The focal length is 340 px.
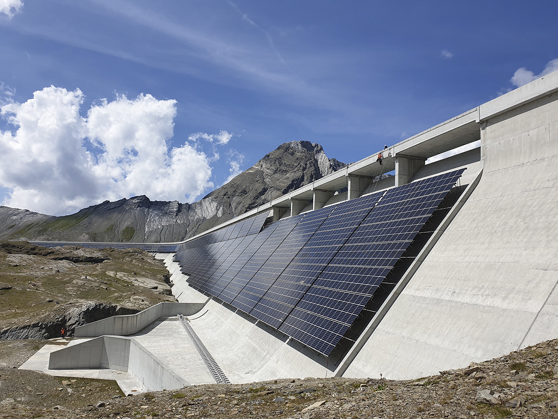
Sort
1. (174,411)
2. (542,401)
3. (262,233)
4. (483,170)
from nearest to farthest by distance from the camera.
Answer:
1. (542,401)
2. (174,411)
3. (483,170)
4. (262,233)

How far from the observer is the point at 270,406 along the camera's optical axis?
9.85 metres

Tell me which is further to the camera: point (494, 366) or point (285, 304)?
point (285, 304)

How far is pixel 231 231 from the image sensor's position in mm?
64938

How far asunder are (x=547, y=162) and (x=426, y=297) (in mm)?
8312

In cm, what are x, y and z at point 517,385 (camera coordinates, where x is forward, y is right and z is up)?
(732, 512, -377)

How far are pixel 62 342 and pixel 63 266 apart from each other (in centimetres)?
3251

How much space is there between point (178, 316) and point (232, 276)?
799cm

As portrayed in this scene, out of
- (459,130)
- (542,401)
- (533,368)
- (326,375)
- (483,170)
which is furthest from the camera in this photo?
(459,130)

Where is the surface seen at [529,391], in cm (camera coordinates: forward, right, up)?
(694, 510, -370)

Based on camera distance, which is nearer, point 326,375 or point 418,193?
point 326,375

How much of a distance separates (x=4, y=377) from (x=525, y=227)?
89.9 ft

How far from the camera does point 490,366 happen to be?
28.9ft

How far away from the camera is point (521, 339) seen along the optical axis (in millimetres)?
10406

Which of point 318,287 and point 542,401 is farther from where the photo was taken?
point 318,287

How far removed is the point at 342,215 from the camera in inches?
1049

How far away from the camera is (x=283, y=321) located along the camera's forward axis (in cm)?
1973

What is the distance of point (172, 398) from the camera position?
1151cm

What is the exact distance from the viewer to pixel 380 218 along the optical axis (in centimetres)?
2116

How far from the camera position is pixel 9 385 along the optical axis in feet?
60.7

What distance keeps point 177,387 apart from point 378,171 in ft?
79.1

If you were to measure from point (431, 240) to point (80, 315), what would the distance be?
1225 inches

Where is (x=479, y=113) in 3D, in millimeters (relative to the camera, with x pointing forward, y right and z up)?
(19562, 11524, 5515)
